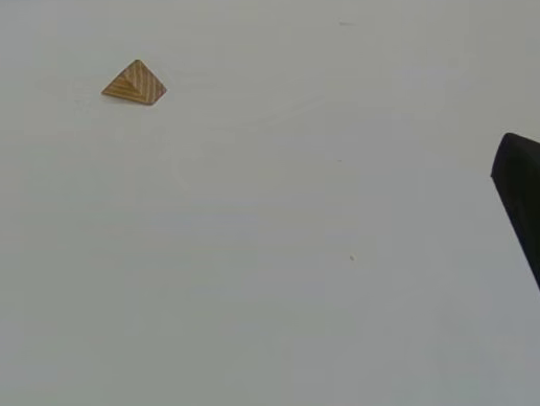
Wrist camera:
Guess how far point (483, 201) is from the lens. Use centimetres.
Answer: 43.5cm
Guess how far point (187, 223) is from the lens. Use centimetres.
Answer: 41.9cm
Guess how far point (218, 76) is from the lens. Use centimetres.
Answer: 54.5cm
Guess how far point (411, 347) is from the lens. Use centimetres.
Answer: 35.4cm
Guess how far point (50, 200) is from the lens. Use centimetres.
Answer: 43.6cm
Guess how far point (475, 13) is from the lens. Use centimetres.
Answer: 62.0cm
